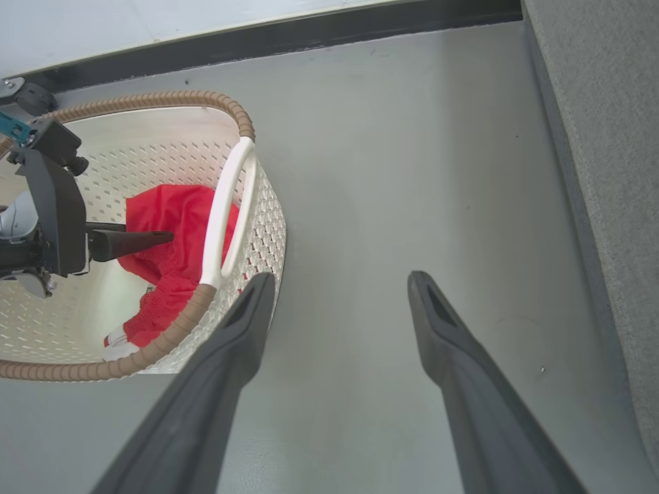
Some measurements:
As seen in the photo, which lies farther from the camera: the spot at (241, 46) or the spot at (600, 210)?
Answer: The spot at (241, 46)
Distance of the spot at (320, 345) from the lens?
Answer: Roughly 0.333 m
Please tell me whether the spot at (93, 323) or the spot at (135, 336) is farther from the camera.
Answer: The spot at (93, 323)
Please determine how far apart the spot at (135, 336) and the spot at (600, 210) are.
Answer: Roughly 0.373 m
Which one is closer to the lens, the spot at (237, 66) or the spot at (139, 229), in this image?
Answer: The spot at (139, 229)
